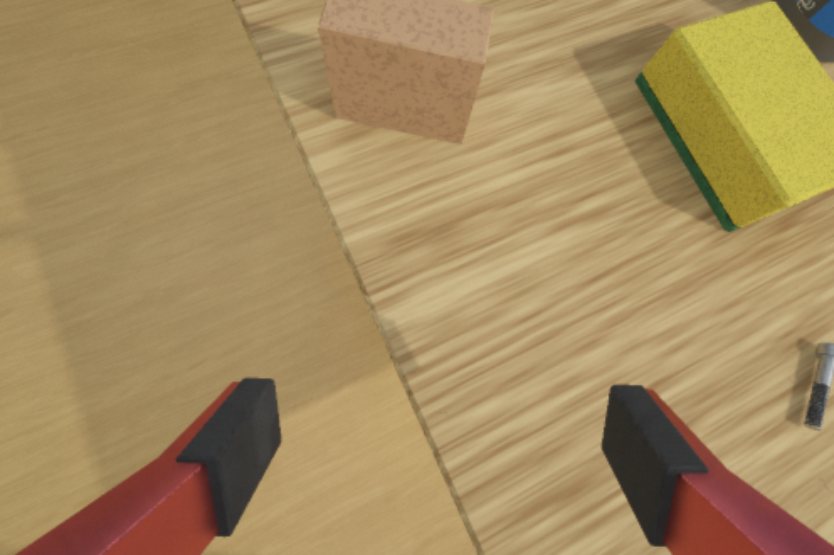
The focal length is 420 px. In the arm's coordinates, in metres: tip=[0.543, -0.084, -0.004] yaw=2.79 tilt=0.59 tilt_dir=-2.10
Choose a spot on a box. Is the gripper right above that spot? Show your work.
Box: pixel (402, 56)
Going straight down, the gripper lands at: (425, 404)
Error right in the picture: about -0.016 m
Error up in the picture: about 0.127 m
Picture right, in the arm's axes = (cos(yaw), sin(yaw)) = (cos(2.79), sin(2.79)) = (-0.939, 0.344)
Picture up, in the arm's axes = (-sin(yaw), cos(yaw)) = (-0.344, -0.939)
Move = error right * picture right + error up * picture up = -0.016 * (-0.939, 0.344) + 0.127 * (-0.344, -0.939) = (-0.029, -0.125) m
Goal = tip + move = (0.543, -0.084) + (-0.029, -0.125) = (0.514, -0.209) m
Distance to move = sqrt((-0.029)^2 + (-0.125)^2) = 0.128 m
Lined up (within 0.02 m)? 0.128 >= 0.02, so no
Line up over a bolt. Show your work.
Bolt: pixel (823, 384)
Going straight down, the gripper lands at: (425, 404)
Error right in the picture: about 0.177 m
Error up in the picture: about 0.012 m
Picture right, in the arm's axes = (cos(yaw), sin(yaw)) = (cos(2.79), sin(2.79)) = (-0.939, 0.344)
Picture up, in the arm's axes = (-sin(yaw), cos(yaw)) = (-0.344, -0.939)
Move = error right * picture right + error up * picture up = 0.177 * (-0.939, 0.344) + 0.012 * (-0.344, -0.939) = (-0.170, 0.050) m
Goal = tip + move = (0.543, -0.084) + (-0.170, 0.050) = (0.373, -0.034) m
Distance to move = sqrt((-0.170)^2 + 0.050^2) = 0.177 m
Already lined up (within 0.02 m)? 0.177 >= 0.02, so no
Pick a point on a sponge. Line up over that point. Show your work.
Sponge: pixel (754, 115)
Going straight down, the gripper lands at: (425, 404)
Error right in the picture: about 0.141 m
Error up in the picture: about 0.125 m
Picture right, in the arm's axes = (cos(yaw), sin(yaw)) = (cos(2.79), sin(2.79)) = (-0.939, 0.344)
Picture up, in the arm's axes = (-sin(yaw), cos(yaw)) = (-0.344, -0.939)
Move = error right * picture right + error up * picture up = 0.141 * (-0.939, 0.344) + 0.125 * (-0.344, -0.939) = (-0.175, -0.069) m
Goal = tip + move = (0.543, -0.084) + (-0.175, -0.069) = (0.368, -0.153) m
Distance to move = sqrt((-0.175)^2 + (-0.069)^2) = 0.188 m
Already lined up (within 0.02 m)? 0.188 >= 0.02, so no
